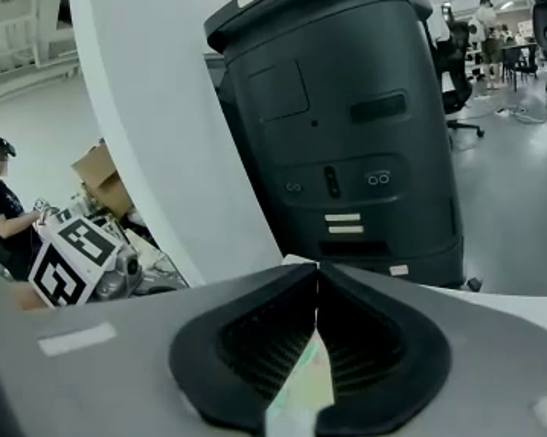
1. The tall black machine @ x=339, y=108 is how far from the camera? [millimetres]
~431 mm.
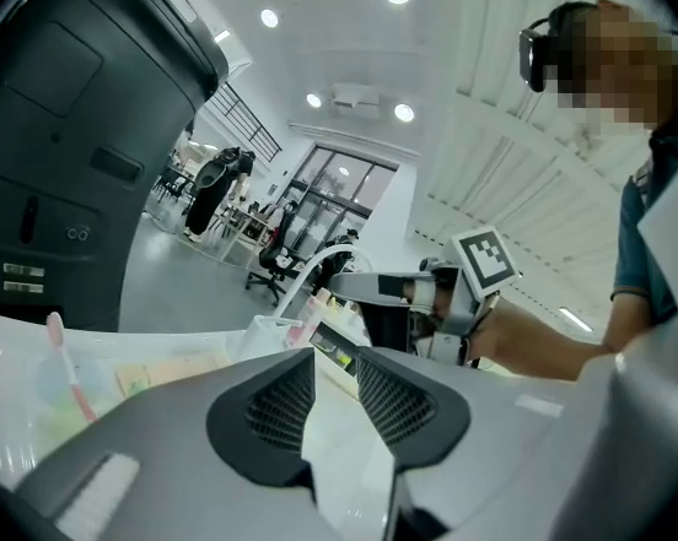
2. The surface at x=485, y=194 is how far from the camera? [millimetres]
~2009 mm.
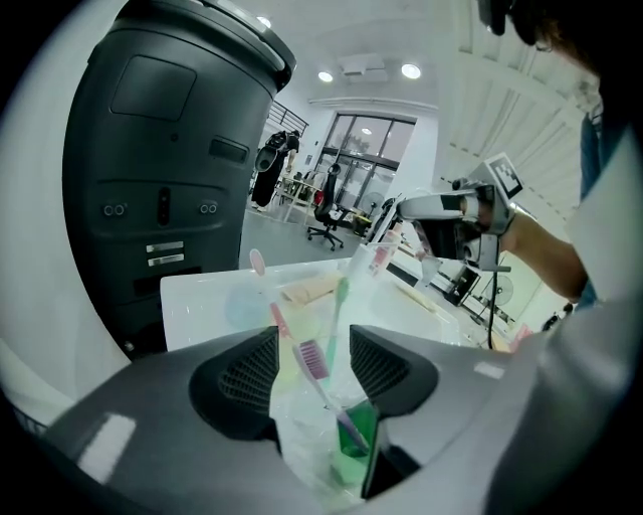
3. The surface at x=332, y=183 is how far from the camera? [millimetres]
~2071 mm.
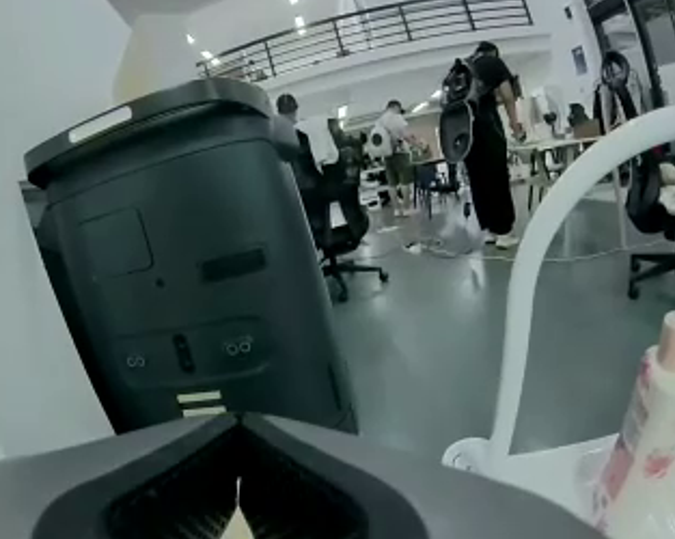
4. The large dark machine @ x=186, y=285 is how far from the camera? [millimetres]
~552 mm.
